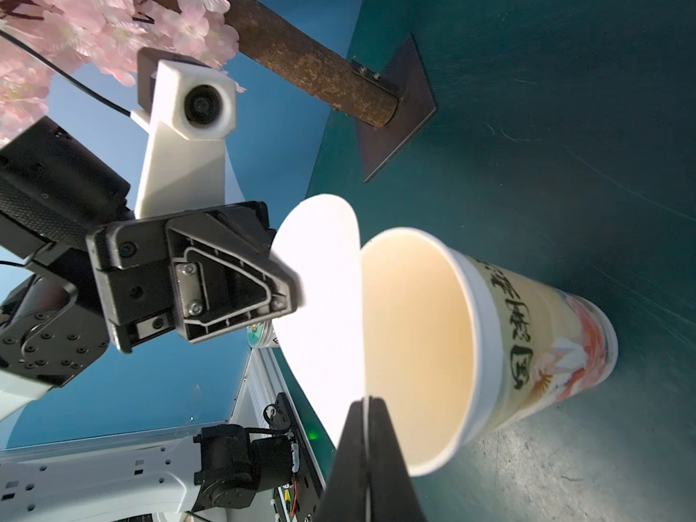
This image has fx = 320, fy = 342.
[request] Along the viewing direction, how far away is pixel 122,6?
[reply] approx. 24.3 centimetres
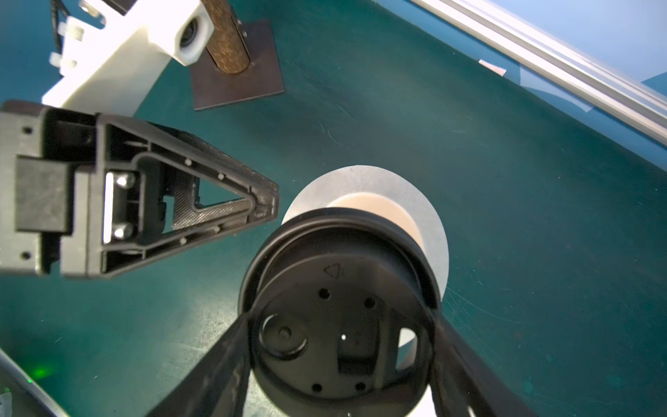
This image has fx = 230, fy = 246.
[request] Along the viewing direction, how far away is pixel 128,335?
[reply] approx. 30.0 centimetres
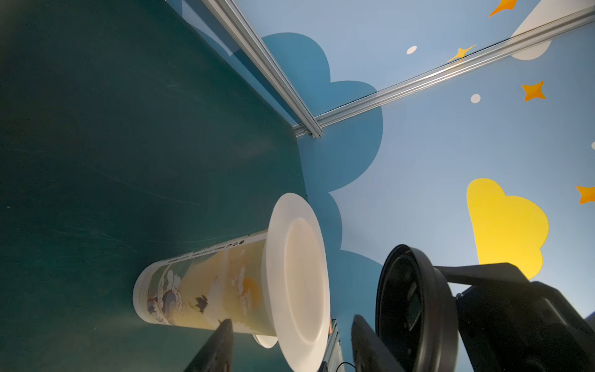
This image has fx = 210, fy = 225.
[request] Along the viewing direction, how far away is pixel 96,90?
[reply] approx. 20.0 centimetres
